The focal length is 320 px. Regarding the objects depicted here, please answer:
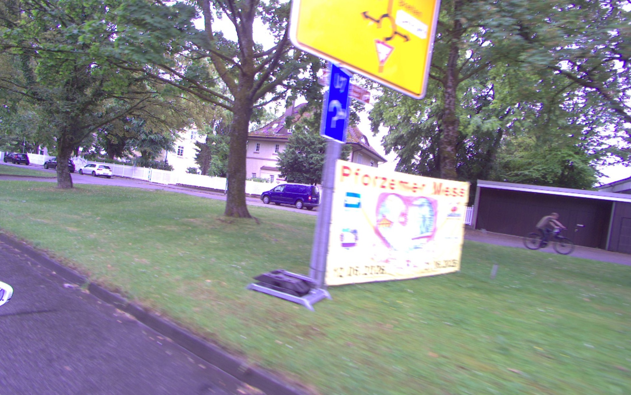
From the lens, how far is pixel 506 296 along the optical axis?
5.37m

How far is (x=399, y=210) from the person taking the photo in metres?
5.56

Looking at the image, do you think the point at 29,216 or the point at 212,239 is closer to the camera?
the point at 212,239

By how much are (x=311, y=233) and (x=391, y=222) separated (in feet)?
16.6

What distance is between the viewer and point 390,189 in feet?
17.7

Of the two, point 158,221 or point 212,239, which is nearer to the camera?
point 212,239

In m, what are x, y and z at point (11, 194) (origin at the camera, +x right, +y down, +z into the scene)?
(-12.36, -0.47, 13.10)

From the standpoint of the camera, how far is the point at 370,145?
42.8 meters

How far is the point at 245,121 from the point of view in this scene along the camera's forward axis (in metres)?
10.6

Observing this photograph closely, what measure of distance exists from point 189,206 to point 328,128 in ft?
39.8

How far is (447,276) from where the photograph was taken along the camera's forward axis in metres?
6.33

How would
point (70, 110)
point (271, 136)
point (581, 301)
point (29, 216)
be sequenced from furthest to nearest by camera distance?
point (271, 136) > point (70, 110) > point (29, 216) > point (581, 301)

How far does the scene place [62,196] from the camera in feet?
46.2

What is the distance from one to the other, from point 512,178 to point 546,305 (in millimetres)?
27969

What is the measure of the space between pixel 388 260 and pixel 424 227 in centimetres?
113

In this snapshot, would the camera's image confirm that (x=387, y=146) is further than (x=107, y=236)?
Yes

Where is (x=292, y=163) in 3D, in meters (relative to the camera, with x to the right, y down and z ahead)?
(-2.23, -3.71, 29.45)

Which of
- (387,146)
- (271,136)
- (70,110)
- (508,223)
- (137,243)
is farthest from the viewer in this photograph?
(271,136)

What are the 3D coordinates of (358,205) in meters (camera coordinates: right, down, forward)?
(0.63, -0.01, 4.98)

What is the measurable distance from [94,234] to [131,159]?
159 ft

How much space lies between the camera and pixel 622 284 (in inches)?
299

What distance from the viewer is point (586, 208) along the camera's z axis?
21465 mm

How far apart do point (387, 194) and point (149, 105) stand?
58.7ft
